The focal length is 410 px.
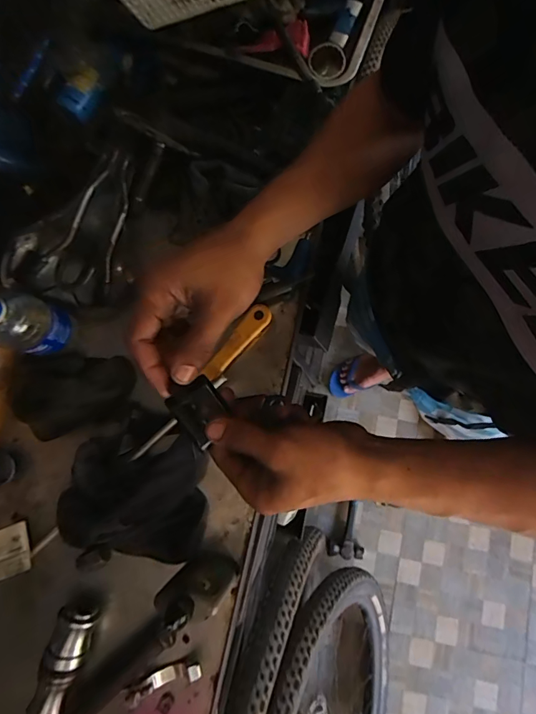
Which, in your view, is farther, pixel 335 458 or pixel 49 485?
pixel 49 485

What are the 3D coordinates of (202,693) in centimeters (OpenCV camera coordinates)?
(-6.0, 35.3, 51.8)

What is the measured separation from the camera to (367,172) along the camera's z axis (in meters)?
0.371

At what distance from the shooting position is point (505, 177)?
7.31 inches

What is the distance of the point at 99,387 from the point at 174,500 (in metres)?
0.165

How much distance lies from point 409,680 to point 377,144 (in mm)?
1399

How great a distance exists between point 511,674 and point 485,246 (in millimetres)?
1440

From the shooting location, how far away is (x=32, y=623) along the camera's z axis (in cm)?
56.0

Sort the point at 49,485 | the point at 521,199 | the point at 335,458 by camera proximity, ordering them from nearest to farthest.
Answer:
1. the point at 521,199
2. the point at 335,458
3. the point at 49,485

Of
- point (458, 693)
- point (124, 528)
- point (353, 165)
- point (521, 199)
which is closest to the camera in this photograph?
point (521, 199)

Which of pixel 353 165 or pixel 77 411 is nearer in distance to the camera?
pixel 353 165

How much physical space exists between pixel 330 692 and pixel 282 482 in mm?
1090

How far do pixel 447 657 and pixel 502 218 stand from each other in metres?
1.411

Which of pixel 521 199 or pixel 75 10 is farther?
pixel 75 10

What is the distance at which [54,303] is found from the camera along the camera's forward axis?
21.44 inches

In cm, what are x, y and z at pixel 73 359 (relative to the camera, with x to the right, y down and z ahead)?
(-23.5, -0.8, 57.0)

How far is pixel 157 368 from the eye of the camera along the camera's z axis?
325 millimetres

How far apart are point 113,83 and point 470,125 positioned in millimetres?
598

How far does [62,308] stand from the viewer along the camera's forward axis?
1.805ft

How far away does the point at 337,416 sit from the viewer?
1374 mm

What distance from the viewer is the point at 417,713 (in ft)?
3.983

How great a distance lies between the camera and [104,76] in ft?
1.923

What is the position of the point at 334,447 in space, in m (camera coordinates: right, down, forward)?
(0.054, 0.062, 0.315)
